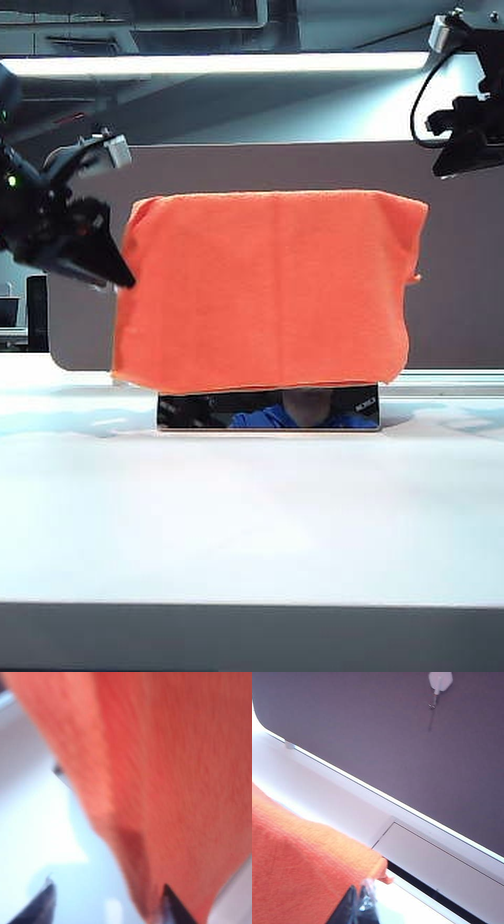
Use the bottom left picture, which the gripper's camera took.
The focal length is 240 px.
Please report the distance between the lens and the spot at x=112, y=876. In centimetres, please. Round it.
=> Its depth is about 23 centimetres.
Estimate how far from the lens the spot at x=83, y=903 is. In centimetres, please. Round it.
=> About 22 centimetres from the camera.
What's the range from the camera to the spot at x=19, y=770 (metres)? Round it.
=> Its depth is about 0.30 metres.
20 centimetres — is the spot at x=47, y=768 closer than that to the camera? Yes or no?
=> no
